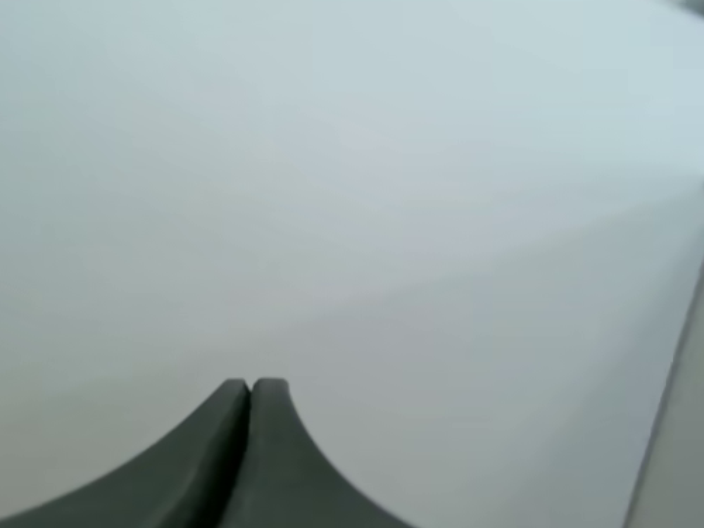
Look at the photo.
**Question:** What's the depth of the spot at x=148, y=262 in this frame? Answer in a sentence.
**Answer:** The depth of the spot at x=148, y=262 is 0.467 meters.

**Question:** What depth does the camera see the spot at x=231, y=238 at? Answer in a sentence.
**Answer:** The spot at x=231, y=238 is at a depth of 0.481 meters.

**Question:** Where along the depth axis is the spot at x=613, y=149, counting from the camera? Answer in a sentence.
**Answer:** The distance between the camera and the spot at x=613, y=149 comes out to 0.559 meters.

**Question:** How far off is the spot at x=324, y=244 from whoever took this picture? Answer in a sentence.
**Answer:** Relative to the camera, the spot at x=324, y=244 sits at a depth of 0.498 meters.

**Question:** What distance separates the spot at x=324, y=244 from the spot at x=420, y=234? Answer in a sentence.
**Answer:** The Euclidean distance from the spot at x=324, y=244 to the spot at x=420, y=234 measures 0.091 meters.

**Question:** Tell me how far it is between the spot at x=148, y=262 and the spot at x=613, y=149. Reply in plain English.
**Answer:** Straight-line distance, the spot at x=148, y=262 to the spot at x=613, y=149: 0.462 meters.

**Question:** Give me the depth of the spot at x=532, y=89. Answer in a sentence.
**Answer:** The range from the camera to the spot at x=532, y=89 is 0.544 meters.

